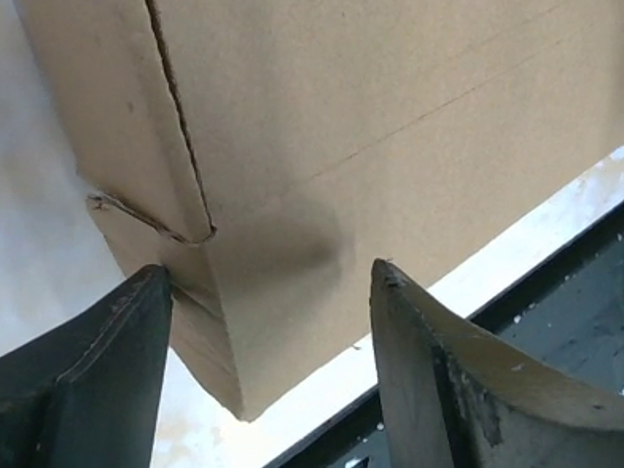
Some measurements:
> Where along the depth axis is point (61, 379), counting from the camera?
approx. 7.9 cm
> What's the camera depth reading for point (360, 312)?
approx. 17.0 cm
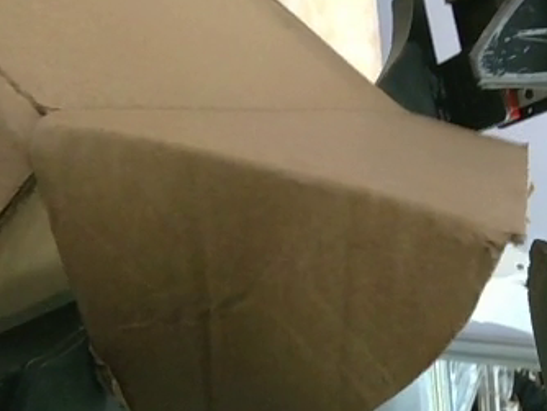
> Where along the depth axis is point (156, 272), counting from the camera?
approx. 10.6 cm
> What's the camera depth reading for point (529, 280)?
approx. 13.9 cm
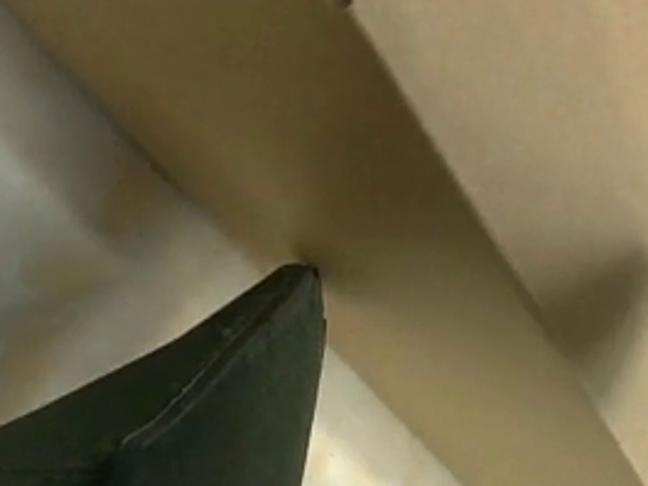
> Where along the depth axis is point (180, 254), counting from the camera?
approx. 15.5 cm
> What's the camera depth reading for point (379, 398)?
approx. 19.9 cm
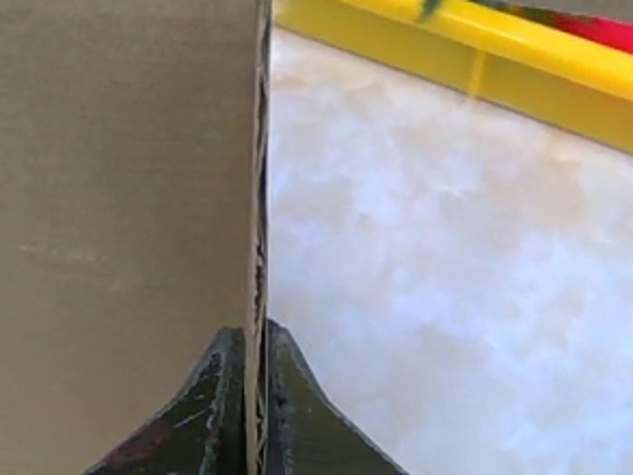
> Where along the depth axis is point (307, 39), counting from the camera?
approx. 39.6 cm
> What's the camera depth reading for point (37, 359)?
approx. 19.0 cm
